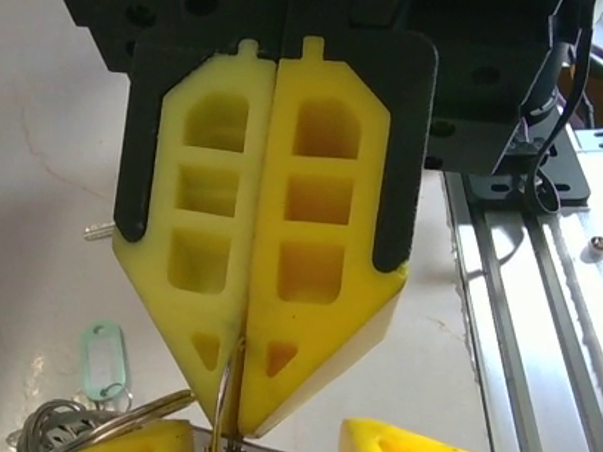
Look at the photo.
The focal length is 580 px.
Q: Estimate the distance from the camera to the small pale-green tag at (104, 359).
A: around 294 millimeters
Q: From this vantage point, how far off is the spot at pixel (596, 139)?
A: around 395 millimeters
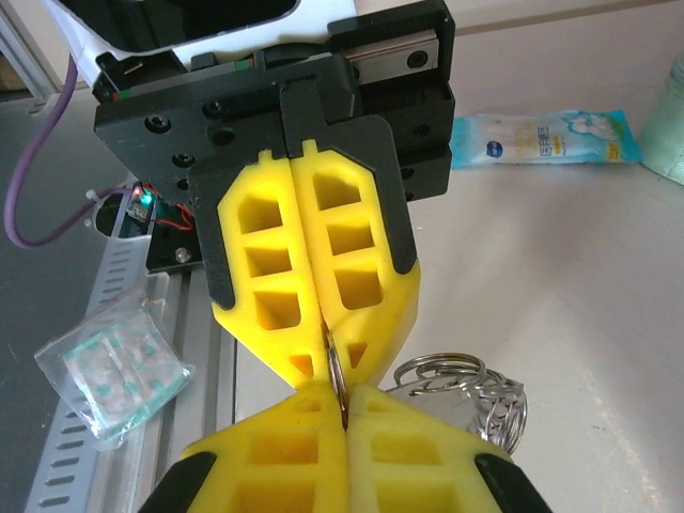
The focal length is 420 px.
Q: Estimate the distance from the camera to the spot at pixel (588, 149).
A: around 392 millimeters
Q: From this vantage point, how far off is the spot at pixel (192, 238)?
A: around 382 millimeters
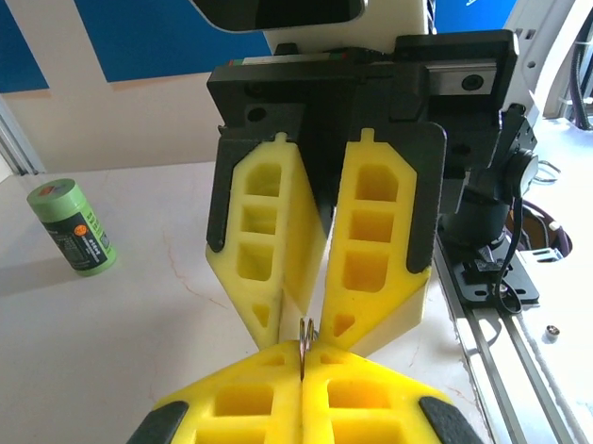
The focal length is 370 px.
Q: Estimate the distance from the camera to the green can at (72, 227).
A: around 398 millimeters
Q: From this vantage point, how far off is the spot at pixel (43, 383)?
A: around 331 millimeters
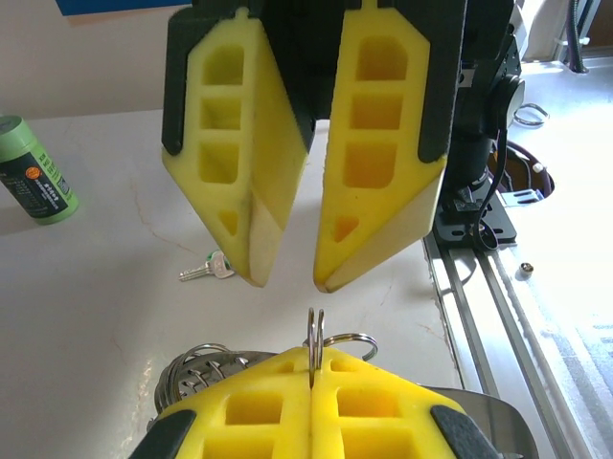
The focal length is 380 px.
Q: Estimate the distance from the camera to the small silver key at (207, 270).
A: around 341 millimeters
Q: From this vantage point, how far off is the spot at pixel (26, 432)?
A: around 254 millimeters
